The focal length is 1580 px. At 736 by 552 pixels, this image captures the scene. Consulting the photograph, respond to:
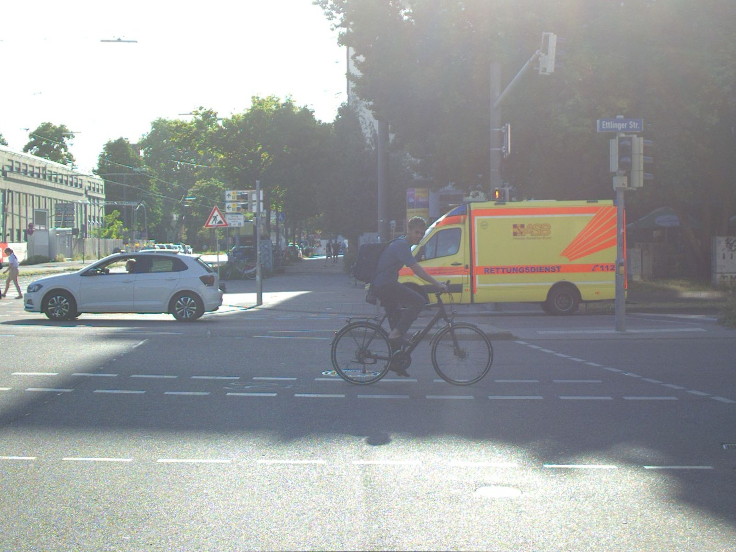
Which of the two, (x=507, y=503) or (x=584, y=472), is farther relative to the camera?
(x=584, y=472)

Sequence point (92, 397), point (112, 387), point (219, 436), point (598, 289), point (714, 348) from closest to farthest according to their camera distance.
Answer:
point (219, 436) < point (92, 397) < point (112, 387) < point (714, 348) < point (598, 289)

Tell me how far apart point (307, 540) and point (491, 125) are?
1611 inches

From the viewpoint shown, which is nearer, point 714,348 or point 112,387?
point 112,387

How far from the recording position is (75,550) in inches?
316

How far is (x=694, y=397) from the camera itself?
16.6 meters

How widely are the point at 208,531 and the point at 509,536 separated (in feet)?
5.54

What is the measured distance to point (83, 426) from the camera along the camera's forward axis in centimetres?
1354

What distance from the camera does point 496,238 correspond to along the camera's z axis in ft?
122

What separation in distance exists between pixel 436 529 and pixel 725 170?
38.7 metres

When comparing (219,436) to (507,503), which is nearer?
(507,503)

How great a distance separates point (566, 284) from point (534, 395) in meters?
20.7

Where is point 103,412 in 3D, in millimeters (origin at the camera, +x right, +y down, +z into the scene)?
(-2454, 1259, 14618)

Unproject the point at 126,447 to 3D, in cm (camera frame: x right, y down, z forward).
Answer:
(-187, 132, 1217)

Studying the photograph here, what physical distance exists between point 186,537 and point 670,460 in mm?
4753

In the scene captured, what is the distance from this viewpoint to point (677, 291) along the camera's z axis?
151ft

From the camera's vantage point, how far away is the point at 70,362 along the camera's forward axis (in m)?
20.0

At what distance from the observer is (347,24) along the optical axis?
172 ft

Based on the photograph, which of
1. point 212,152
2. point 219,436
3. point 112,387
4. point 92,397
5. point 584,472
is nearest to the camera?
point 584,472

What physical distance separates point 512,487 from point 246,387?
23.7 ft

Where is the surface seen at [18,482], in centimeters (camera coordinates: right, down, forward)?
(-228, 133, 1027)

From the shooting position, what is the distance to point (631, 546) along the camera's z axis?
852cm

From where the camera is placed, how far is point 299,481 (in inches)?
417
